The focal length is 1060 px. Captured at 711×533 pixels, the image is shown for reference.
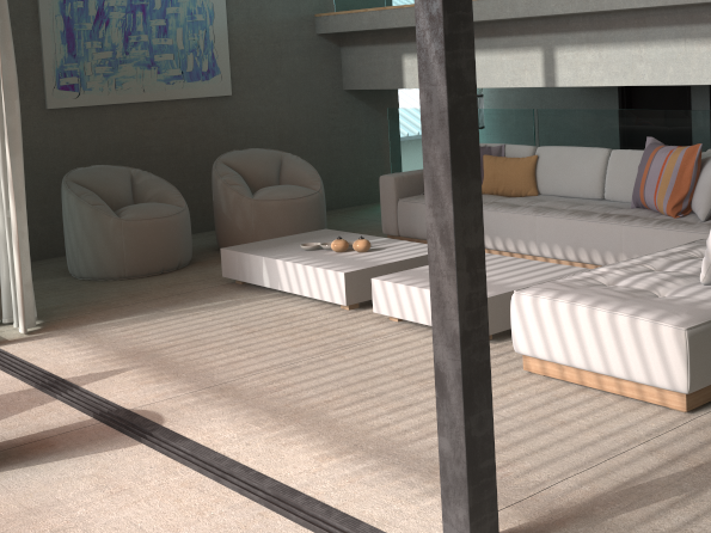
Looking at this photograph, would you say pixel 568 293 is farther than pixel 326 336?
No

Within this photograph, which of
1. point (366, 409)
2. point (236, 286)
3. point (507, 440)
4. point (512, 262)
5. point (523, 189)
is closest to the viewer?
point (507, 440)

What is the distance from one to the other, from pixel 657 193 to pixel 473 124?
3.97 meters

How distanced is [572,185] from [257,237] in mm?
2535

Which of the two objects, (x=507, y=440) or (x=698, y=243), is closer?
(x=507, y=440)

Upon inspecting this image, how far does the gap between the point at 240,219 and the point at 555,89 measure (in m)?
3.83

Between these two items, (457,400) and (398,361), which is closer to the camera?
(457,400)

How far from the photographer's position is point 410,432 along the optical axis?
4.41 m

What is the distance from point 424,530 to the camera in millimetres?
3537

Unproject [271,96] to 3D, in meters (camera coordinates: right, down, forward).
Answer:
(-0.81, -1.63, 10.14)

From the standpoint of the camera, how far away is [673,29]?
24.1ft

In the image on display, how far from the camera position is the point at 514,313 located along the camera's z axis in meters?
4.96

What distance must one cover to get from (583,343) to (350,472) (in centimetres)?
124

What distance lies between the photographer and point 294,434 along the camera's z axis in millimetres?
4502

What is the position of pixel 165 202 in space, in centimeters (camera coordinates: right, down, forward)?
(-147, -51, 838)

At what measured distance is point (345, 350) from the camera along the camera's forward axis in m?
5.66

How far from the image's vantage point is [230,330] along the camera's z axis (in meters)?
6.27

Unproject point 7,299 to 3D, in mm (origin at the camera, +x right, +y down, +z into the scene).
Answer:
(-2111, 182, 6770)

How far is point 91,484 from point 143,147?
5.59 metres

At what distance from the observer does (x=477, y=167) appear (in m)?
3.09

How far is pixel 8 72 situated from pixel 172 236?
2073 mm

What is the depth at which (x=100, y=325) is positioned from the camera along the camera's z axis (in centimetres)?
662

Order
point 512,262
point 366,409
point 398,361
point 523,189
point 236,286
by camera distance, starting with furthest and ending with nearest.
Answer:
point 523,189 > point 236,286 > point 512,262 > point 398,361 > point 366,409
